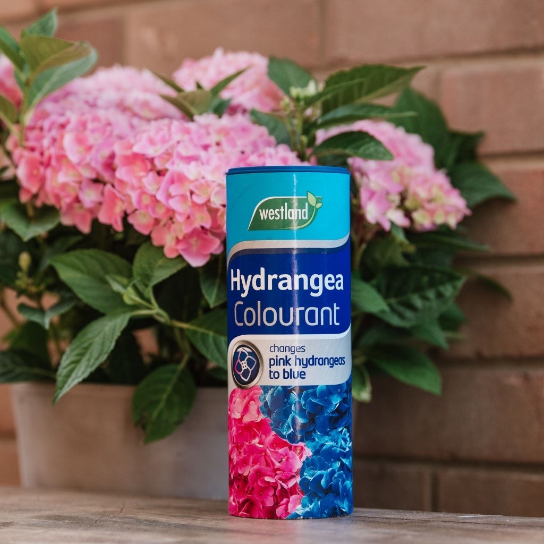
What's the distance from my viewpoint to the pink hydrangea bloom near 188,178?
83.0 cm
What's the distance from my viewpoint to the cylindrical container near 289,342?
73.3 cm
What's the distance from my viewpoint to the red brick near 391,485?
100.5 cm
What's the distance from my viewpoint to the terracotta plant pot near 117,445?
90.9 cm
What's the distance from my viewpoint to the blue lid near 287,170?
74.2 cm
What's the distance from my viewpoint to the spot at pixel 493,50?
97.5 cm
